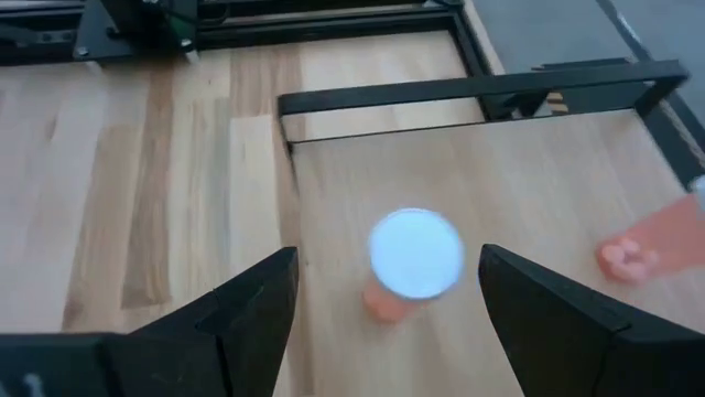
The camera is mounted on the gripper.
[request] Which direction and how far sideways to align the fingertips with the white cap?
[reply] right: 0.5 cm
[request] Along the gripper frame's vertical axis, how far is the white cap from where the gripper points?
[reply] up: 0.7 cm
